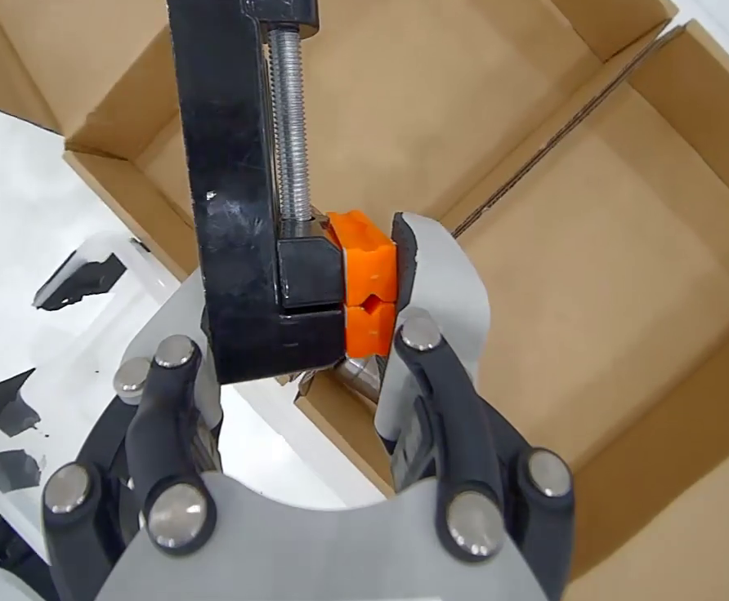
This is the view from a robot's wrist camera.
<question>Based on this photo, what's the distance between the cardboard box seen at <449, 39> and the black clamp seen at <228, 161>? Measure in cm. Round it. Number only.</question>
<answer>25</answer>
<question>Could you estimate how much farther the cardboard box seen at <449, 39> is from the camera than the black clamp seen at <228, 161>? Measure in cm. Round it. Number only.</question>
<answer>18</answer>
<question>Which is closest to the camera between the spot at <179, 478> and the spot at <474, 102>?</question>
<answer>spot at <179, 478></answer>
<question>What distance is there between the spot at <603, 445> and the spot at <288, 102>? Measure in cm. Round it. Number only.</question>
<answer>34</answer>
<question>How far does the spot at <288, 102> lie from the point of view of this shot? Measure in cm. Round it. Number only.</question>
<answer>9</answer>
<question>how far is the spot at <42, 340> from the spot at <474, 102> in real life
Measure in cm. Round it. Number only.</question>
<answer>40</answer>
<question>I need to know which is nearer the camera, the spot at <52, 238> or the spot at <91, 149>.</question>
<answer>spot at <91, 149></answer>
